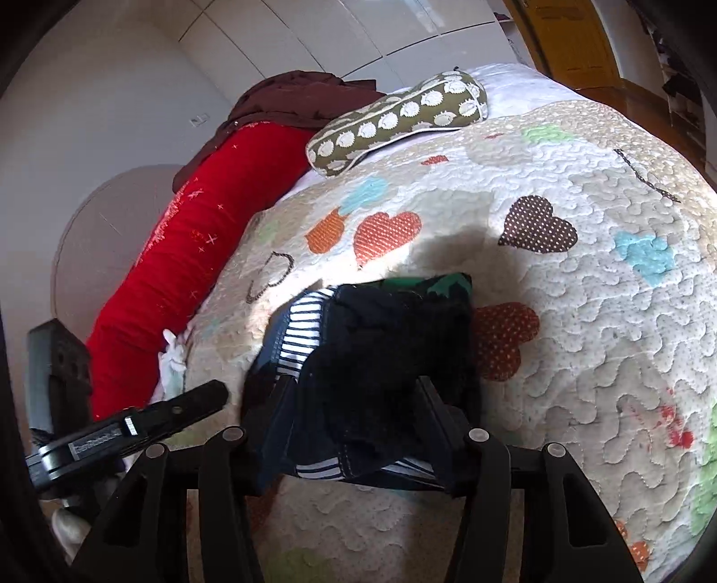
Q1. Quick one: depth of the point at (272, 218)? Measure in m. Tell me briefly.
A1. Estimated at 0.583 m.

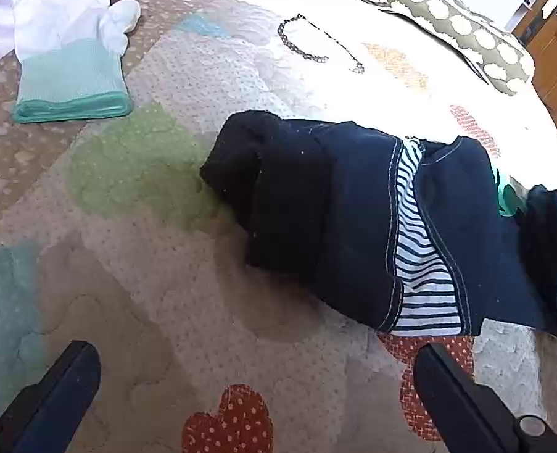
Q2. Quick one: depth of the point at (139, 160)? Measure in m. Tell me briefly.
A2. Estimated at 0.192 m.

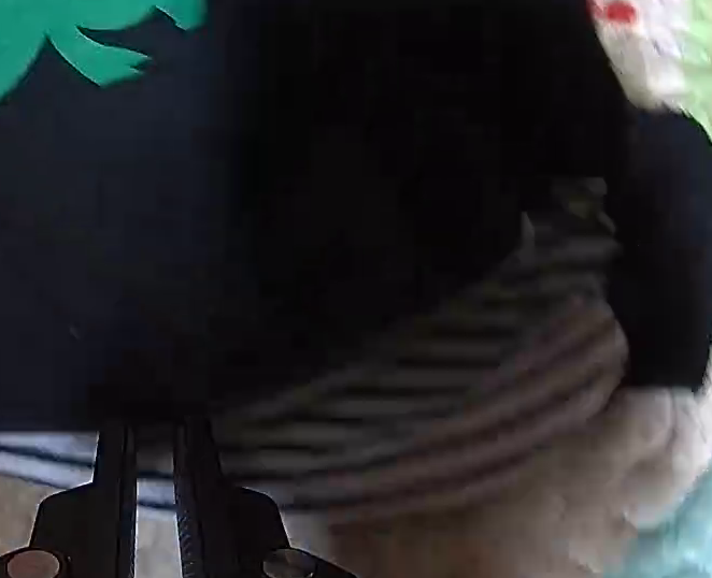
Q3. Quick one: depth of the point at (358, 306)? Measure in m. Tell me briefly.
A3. Estimated at 0.130 m.

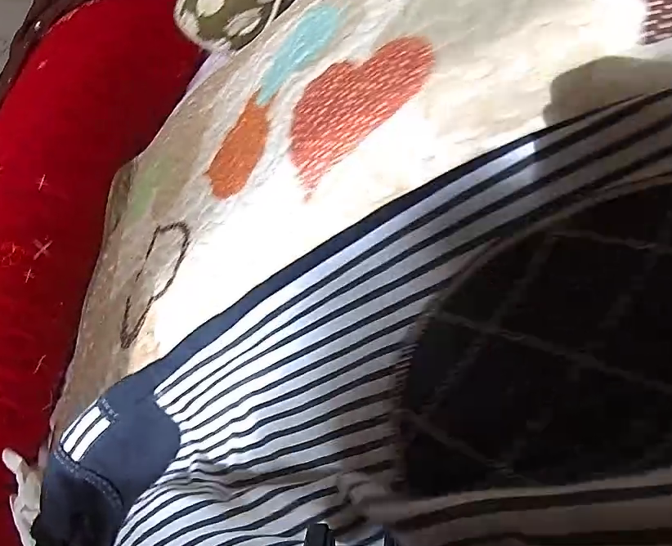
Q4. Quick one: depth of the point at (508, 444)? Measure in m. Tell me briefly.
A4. Estimated at 0.099 m.

